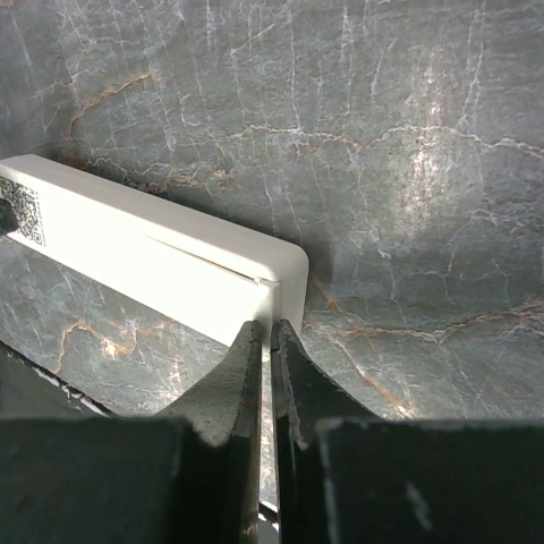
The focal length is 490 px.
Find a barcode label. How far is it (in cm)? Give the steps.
Pixel: (19, 195)
Edge pixels: (11, 180), (43, 245)
Size in pixels = sqrt((43 - 11)^2 + (245 - 180)^2) = 72 px
True size: about 2.9 cm
Depth = focal length * true size / size in pixels = 490 * 2.9 / 72 = 19.7 cm
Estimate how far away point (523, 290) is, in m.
0.12
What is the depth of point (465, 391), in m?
0.14
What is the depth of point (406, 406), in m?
0.15
